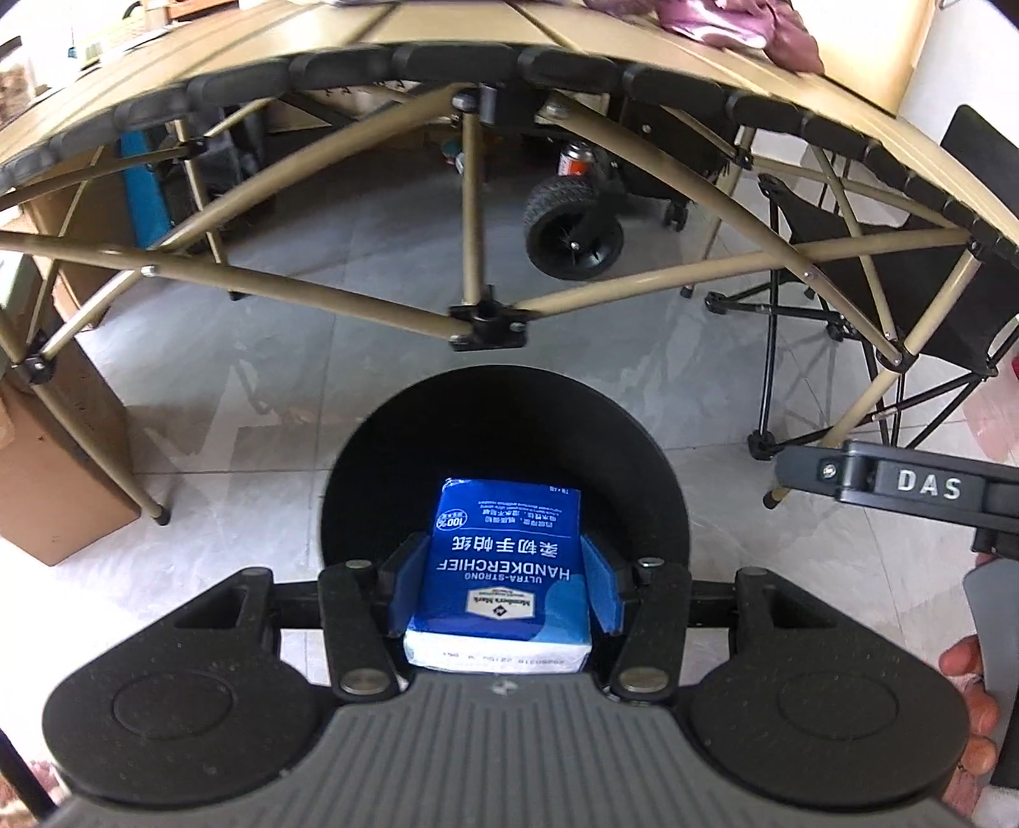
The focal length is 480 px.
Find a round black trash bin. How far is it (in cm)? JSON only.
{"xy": [518, 423], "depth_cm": 35.6}
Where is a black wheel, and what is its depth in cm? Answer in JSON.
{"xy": [560, 202], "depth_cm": 68.2}
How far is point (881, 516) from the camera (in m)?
0.586
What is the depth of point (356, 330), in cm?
69.7
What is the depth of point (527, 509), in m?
0.139
